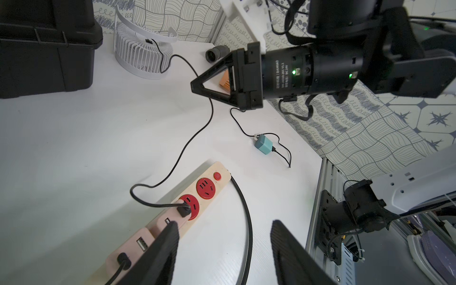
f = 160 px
The pink plug adapter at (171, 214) doesn't move, so does the white desk fan have to travel farther from the camera or closer to the camera to get to it? -> closer
Going by the picture alone, is the pink plug adapter up or down from the white desk fan? One word. -> down
For moving the white desk fan to the cream power strip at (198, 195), state the direction in the image: up or down. -> down
Which lateral direction in the image, right or left, should the cream power strip be shifted to align with the gripper? -> right
In the camera view, which horizontal direction from the gripper is the white desk fan in? -> left
What direction should the gripper shift laterally to get farther from the pink plug adapter? -> right
